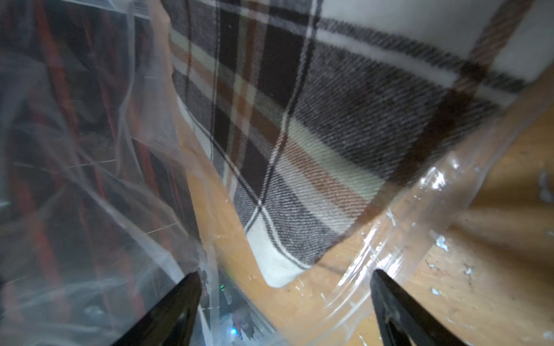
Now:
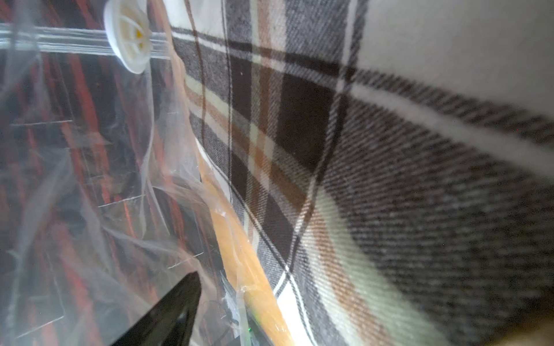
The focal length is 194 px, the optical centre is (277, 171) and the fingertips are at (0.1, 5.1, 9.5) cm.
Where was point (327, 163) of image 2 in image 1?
[298, 97]
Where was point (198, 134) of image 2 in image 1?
[181, 91]
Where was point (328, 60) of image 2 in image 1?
[301, 12]
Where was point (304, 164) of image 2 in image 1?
[279, 103]
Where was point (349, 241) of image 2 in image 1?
[321, 146]
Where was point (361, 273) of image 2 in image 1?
[331, 163]
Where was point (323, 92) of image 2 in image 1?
[296, 39]
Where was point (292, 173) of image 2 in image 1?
[269, 113]
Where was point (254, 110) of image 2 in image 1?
[239, 62]
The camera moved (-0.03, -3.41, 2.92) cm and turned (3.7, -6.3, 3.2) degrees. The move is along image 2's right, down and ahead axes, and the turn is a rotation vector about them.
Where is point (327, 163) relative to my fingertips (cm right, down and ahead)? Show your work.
In image 1: (298, 97)
Lens distortion: small, but non-square pixels can throw off triangulation
Depth by eye ≈ 10.0 cm
Right of the camera = (x - centre x) · depth / focal length = (327 - 277) · 10.0 / 194 = 2.6 cm
Down from the camera = (y - centre y) · depth / focal length = (163 - 171) · 10.0 / 194 = -0.4 cm
Offset = (right, down, depth) - fingertips = (2.6, -0.4, 10.0) - (0.1, 5.1, 9.5) = (2.5, -5.5, 0.5) cm
Between the fingers? no
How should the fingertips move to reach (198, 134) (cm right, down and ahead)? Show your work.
In image 1: (181, 91)
Lens distortion: small, but non-square pixels can throw off triangulation
Depth by eye ≈ 29.9 cm
Right of the camera ≈ -12.2 cm
Down from the camera ≈ -5.4 cm
Offset = (right, down, depth) - fingertips = (-12.2, -5.4, 29.9) - (0.1, 5.1, 9.5) = (-12.3, -10.5, 20.4) cm
Between the fingers? no
